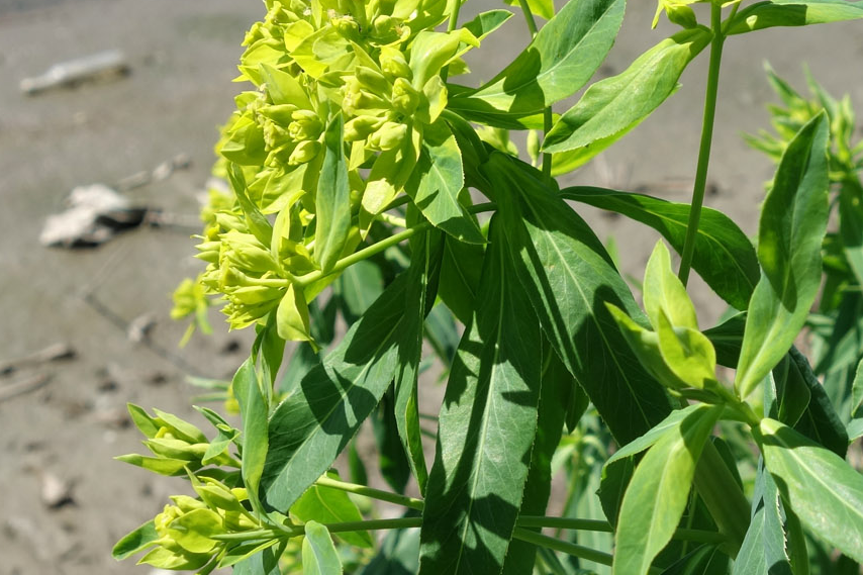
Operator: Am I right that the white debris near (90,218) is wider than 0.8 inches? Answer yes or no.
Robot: Yes
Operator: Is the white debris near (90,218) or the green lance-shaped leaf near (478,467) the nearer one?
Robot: green lance-shaped leaf
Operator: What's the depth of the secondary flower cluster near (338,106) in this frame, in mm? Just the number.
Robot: 287
